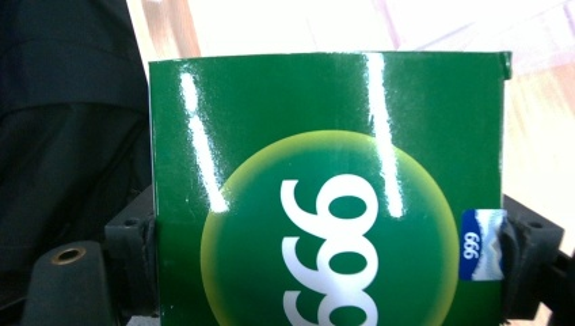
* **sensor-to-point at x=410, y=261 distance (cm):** 7
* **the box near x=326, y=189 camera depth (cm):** 7
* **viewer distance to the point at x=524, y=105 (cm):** 30
